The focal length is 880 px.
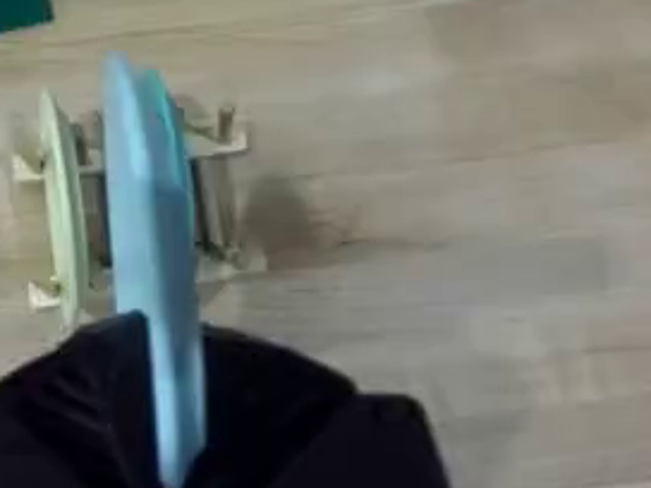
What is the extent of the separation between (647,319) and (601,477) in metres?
0.088

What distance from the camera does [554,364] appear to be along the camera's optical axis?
495 millimetres

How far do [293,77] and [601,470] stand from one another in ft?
0.877

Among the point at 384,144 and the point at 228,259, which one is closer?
the point at 228,259

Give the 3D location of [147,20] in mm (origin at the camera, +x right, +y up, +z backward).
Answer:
(-100, 126, -488)

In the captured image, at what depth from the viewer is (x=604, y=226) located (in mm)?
512

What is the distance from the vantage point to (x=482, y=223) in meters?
0.501

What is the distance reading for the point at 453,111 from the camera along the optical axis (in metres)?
0.509

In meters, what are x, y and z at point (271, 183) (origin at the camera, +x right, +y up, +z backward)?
(-0.030, 0.034, -0.486)

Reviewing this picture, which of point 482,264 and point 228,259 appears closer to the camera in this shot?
point 228,259

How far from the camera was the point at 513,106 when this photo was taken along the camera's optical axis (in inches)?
20.26

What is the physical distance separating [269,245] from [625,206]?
0.642 ft

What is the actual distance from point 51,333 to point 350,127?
0.200 metres

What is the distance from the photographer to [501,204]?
0.505m

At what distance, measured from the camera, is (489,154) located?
0.508 m

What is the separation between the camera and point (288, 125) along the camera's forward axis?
492 mm
